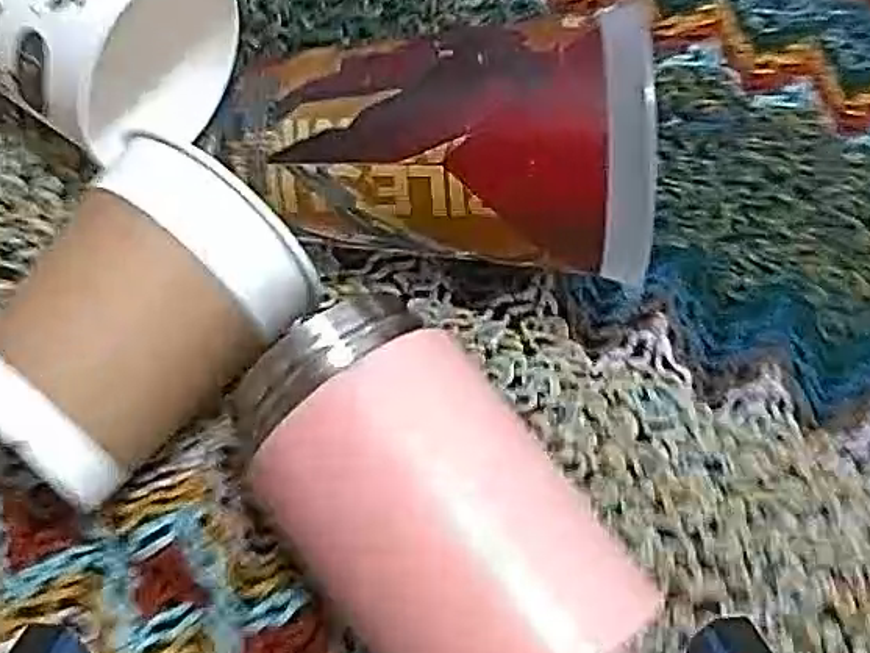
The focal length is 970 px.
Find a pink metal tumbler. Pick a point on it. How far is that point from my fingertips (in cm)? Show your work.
Where the fingertips would meet: pixel (399, 644), depth ≈ 12.9 cm
Pink metal tumbler: pixel (417, 500), depth ≈ 20.1 cm
Forward = object depth − fingertip depth = 20.1 − 12.9 = 7.2 cm
Right of the fingertips ≈ 0.4 cm
Down from the fingertips ≈ -1.1 cm
Straight-line distance = √(forward² + right² + down²) = √(7.2² + 0.4² + (-1.1)²) = 7.3 cm
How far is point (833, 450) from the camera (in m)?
0.28
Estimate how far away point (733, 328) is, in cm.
29.1
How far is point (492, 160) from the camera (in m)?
0.23
